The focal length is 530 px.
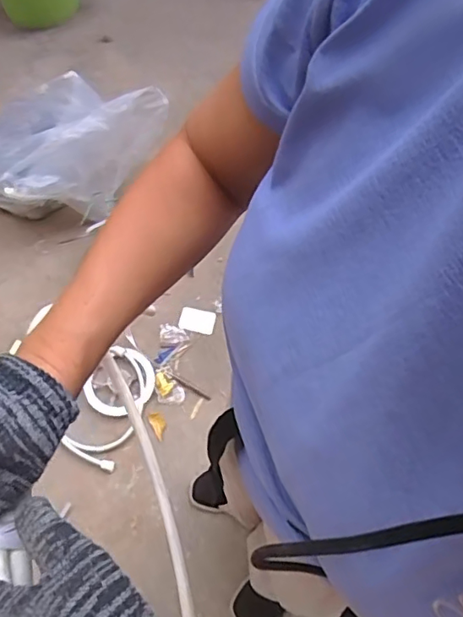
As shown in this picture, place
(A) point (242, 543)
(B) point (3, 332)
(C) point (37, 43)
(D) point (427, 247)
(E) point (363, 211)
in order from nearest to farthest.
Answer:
(D) point (427, 247)
(E) point (363, 211)
(A) point (242, 543)
(B) point (3, 332)
(C) point (37, 43)

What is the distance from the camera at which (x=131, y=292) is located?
368mm

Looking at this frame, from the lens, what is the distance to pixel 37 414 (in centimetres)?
32.0

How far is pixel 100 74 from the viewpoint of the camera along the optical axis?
176.3 centimetres

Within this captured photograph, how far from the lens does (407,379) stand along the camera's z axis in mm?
205

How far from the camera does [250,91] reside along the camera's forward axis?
0.302 m

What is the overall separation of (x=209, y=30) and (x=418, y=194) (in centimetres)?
209.5

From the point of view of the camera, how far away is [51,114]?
1.435 m

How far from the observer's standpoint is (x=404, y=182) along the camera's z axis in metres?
0.202

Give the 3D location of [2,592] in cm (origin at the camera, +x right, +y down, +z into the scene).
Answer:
(-11.9, 14.7, 28.0)

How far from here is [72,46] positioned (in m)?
1.837

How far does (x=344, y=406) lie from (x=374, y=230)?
7.6 centimetres

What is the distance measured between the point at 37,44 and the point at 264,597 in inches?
72.08

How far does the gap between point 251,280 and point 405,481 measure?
0.122m

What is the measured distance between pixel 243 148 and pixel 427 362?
0.258 metres

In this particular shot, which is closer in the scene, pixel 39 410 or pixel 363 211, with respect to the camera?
pixel 363 211

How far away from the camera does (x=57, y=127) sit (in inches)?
54.45

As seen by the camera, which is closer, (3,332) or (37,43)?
(3,332)

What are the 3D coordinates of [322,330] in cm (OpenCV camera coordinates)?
(4.1, 1.0, 24.6)

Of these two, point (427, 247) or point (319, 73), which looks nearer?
point (427, 247)

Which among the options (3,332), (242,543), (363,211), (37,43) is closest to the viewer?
(363,211)

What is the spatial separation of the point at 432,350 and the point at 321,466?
0.265 ft

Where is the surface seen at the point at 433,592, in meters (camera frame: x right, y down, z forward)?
(0.078, 0.109, 0.212)
